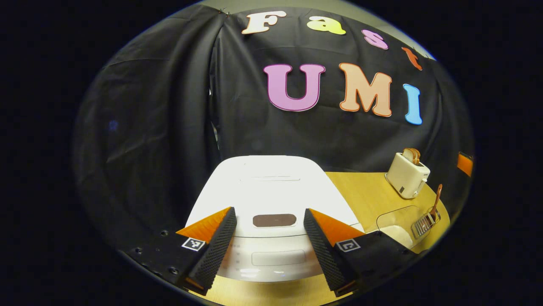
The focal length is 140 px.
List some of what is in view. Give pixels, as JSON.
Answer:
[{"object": "wooden spoon", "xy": [436, 199]}, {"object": "closed rice cooker", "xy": [271, 186]}, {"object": "chopstick holder", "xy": [423, 224]}, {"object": "toaster", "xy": [408, 174]}]

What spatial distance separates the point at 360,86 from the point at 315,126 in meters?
0.331

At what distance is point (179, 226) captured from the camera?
1.565 feet

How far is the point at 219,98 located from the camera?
60.0cm

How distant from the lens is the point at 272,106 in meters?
0.609

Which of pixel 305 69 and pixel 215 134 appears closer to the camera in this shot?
pixel 305 69

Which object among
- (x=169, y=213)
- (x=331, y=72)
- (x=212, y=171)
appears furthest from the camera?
(x=212, y=171)

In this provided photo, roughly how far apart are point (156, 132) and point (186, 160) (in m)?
0.225

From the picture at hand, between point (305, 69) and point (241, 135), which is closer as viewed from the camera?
point (305, 69)

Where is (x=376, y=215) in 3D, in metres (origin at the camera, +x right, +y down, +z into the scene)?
(0.369, 0.241, 0.322)

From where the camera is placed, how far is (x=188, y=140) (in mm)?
545

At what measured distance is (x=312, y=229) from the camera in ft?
0.374

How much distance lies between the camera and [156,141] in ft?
1.217

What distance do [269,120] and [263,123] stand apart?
0.036m

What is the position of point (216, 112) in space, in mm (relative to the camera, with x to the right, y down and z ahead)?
(-280, -248, 639)

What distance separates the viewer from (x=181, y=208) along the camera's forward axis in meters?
0.514

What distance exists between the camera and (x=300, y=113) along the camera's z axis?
0.598 metres

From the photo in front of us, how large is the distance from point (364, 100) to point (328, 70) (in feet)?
0.767
